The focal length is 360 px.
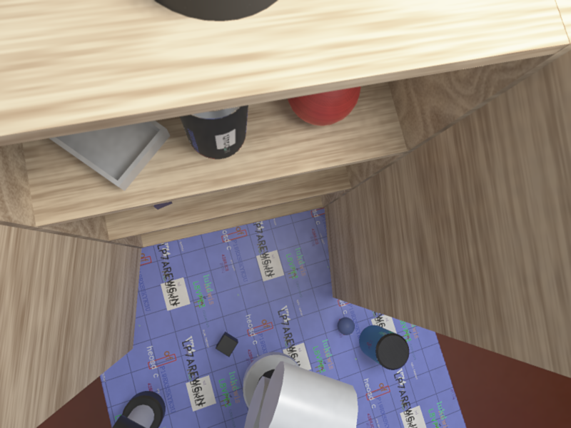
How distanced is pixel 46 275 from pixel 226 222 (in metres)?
0.448

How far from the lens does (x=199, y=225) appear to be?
0.817m

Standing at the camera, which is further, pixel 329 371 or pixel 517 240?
pixel 329 371

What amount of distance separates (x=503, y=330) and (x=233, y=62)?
302 mm

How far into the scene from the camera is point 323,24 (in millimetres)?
203

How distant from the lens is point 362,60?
0.667 ft

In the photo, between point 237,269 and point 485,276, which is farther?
point 237,269

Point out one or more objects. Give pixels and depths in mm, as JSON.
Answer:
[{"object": "can", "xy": [384, 347], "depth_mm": 737}, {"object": "block", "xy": [227, 344], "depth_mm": 767}, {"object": "ball", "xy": [345, 326], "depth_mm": 803}]

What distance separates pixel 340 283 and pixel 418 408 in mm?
369

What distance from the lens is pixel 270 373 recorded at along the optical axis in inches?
29.54

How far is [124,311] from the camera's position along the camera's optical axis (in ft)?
2.288

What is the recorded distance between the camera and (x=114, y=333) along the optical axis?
64.5 cm

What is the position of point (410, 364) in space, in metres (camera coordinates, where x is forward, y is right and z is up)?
(0.850, 0.297, -0.360)

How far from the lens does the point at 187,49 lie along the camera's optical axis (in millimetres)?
190

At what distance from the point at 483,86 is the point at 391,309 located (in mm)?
335

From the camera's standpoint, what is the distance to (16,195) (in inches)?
13.60

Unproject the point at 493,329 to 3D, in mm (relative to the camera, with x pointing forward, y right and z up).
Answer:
(316, 184, -103)

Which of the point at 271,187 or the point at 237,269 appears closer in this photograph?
the point at 271,187
